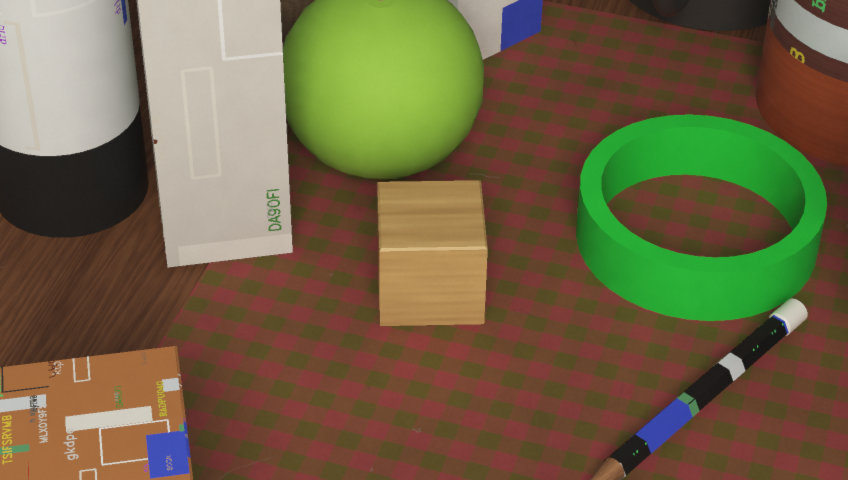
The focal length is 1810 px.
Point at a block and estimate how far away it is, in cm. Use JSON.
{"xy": [431, 253], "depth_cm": 63.1}
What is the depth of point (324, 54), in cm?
67.2
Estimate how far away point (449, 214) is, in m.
0.64
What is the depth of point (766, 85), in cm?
74.1
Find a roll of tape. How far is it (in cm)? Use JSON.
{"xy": [690, 275], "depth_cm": 64.5}
